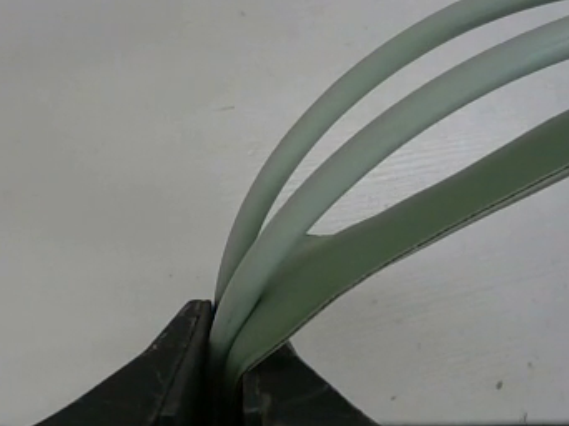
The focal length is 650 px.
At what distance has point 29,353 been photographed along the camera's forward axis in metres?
0.40

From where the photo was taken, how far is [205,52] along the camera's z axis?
43.3 cm

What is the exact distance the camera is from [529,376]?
42.6cm

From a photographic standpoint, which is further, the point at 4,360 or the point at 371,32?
the point at 371,32

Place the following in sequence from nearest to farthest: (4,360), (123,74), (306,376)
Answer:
(306,376), (4,360), (123,74)

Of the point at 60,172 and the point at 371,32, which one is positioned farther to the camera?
the point at 371,32

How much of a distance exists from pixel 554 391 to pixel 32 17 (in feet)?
1.38

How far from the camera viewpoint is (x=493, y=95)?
0.45 metres

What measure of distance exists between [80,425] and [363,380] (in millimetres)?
357

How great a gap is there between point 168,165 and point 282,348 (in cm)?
32.6

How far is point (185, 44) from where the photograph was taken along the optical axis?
432 mm

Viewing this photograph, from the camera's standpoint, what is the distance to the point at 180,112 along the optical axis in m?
0.43

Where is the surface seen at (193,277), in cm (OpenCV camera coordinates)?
(-5.8, 4.1, 41.4)

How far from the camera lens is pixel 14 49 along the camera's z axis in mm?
421

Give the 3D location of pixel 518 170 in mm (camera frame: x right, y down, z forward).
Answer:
(37, -7, 105)

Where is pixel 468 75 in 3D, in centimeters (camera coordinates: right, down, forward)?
(2.9, -2.2, 10.5)

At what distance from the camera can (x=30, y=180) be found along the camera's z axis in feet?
1.35

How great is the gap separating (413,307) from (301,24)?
0.661 feet

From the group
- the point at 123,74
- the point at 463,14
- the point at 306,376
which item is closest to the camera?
the point at 306,376

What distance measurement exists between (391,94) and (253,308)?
335 millimetres

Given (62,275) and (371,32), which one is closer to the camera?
(62,275)

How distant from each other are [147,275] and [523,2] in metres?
0.32

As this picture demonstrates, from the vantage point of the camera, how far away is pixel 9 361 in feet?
1.30
